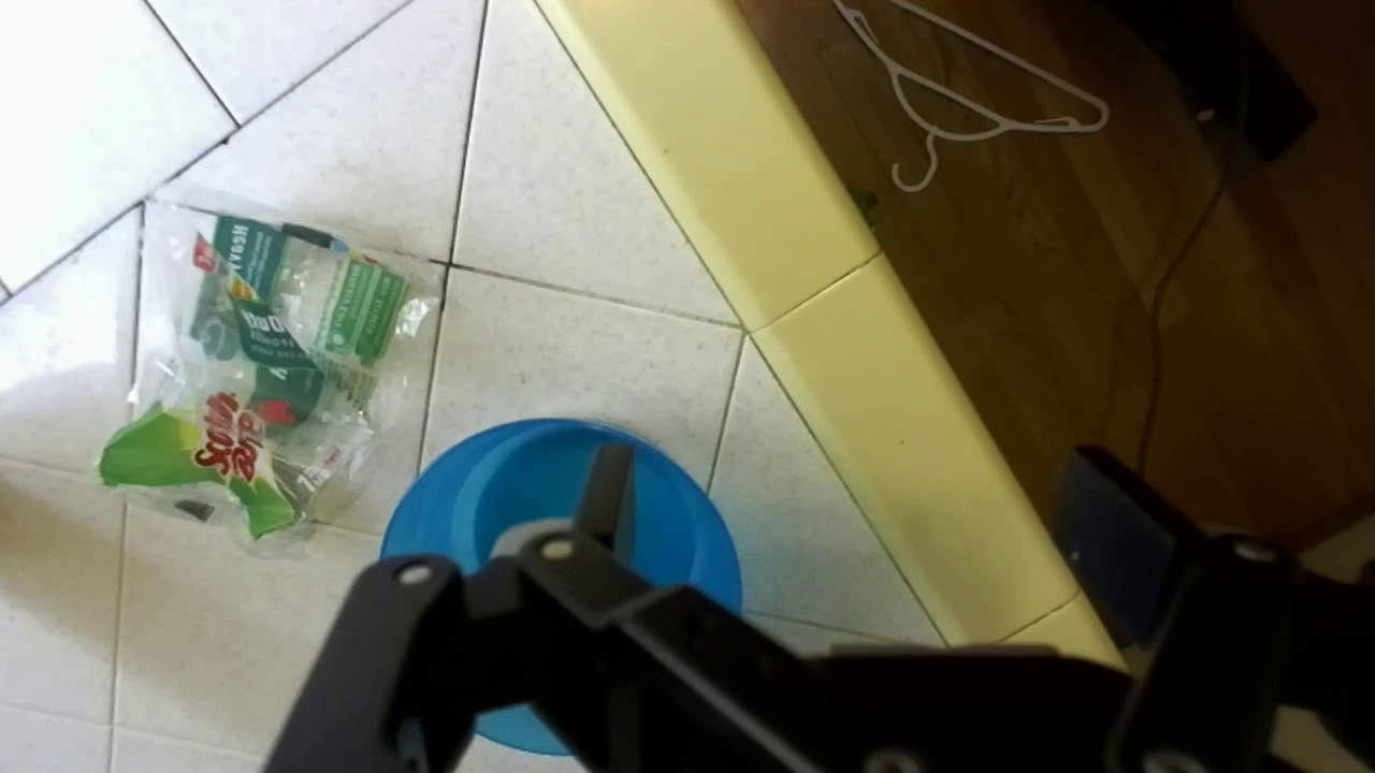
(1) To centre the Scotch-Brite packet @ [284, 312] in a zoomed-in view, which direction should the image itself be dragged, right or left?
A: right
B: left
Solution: A: right
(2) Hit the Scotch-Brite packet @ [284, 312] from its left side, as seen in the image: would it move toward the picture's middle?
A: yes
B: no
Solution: A: yes
